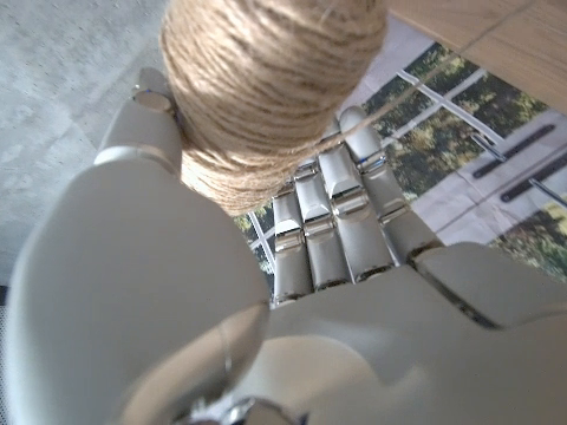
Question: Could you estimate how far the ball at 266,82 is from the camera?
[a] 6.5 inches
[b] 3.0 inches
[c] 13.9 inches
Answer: [b] 3.0 inches

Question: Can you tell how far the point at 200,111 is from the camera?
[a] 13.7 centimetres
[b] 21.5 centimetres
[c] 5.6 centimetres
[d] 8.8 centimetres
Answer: [d] 8.8 centimetres

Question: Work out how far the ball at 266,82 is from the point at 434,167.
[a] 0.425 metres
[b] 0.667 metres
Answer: [a] 0.425 metres

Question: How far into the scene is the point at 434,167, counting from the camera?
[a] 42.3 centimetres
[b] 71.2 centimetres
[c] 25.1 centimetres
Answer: [a] 42.3 centimetres

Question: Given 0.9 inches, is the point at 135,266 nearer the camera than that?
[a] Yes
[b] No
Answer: [b] No

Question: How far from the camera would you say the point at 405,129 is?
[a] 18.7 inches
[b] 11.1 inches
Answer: [a] 18.7 inches

